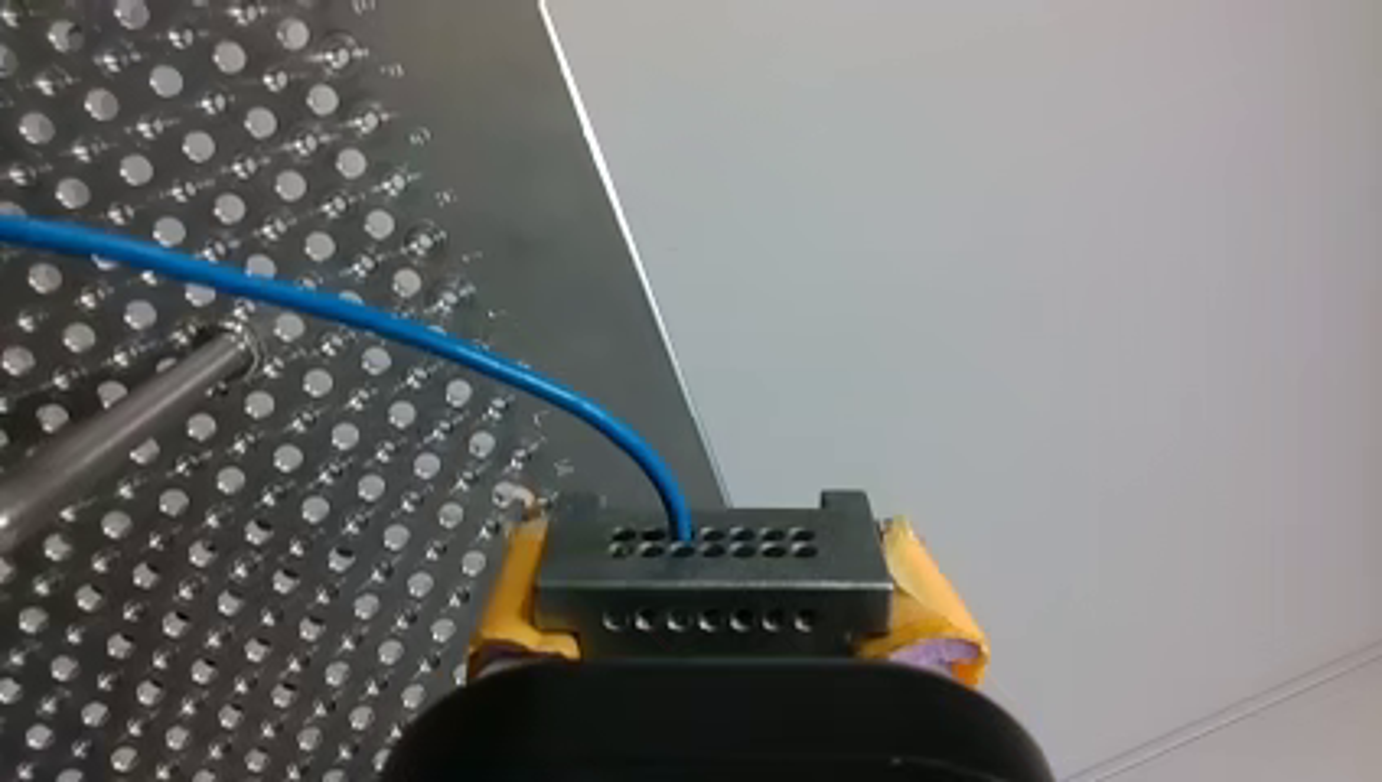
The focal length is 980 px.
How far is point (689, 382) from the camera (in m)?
0.367
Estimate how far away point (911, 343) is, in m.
0.376
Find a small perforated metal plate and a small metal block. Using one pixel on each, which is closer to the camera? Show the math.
Small perforated metal plate: at (327, 141), depth ~ 30.7 cm
Small metal block: at (774, 588), depth ~ 11.0 cm
Comparison: 11.0 < 30.7
Answer: small metal block
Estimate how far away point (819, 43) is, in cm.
34.0
